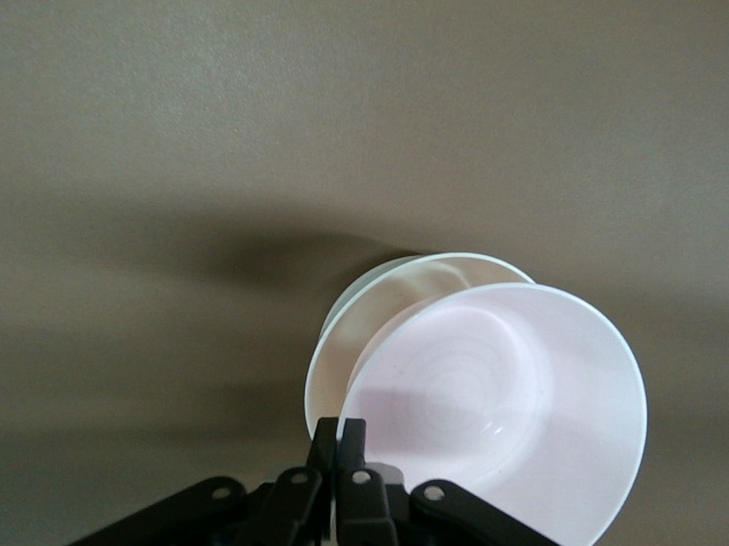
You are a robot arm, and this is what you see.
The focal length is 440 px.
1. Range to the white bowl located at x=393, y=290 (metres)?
Approx. 0.214 metres
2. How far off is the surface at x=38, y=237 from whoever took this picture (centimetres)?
Approx. 17.6 centimetres
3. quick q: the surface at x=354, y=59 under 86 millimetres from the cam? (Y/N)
N
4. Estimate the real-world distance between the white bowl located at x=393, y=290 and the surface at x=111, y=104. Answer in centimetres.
Approx. 14.2 centimetres
